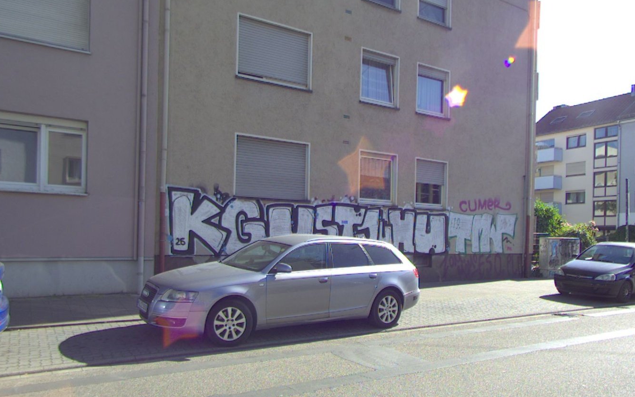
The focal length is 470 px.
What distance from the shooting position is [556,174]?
166 ft

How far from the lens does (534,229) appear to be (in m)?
19.8

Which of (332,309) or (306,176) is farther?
(306,176)

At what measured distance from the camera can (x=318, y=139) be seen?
493 inches

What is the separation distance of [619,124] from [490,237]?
3808 cm

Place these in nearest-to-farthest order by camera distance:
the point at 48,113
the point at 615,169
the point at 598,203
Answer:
the point at 48,113 → the point at 615,169 → the point at 598,203

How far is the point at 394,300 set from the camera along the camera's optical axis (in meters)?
7.96

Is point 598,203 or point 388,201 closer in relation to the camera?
point 388,201

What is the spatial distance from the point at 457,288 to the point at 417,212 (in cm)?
282

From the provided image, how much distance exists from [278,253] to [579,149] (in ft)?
165

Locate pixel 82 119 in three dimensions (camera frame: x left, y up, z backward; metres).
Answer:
(4.82, 1.54, -9.51)

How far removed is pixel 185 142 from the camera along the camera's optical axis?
1055 centimetres

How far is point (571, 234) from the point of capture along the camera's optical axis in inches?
718

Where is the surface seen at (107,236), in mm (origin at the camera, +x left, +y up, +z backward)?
(4362, -759, -9487)

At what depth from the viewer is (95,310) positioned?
7.60 meters

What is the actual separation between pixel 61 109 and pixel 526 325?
9.46 meters

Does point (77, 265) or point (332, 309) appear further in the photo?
point (77, 265)

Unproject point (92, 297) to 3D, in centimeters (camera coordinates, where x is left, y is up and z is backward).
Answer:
(430, -182, -867)

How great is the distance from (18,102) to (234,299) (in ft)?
19.7

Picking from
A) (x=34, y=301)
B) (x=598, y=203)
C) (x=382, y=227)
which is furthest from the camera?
(x=598, y=203)

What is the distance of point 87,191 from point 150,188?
1255mm

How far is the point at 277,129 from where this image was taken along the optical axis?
11.8 metres

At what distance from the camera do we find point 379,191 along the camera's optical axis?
46.2 feet
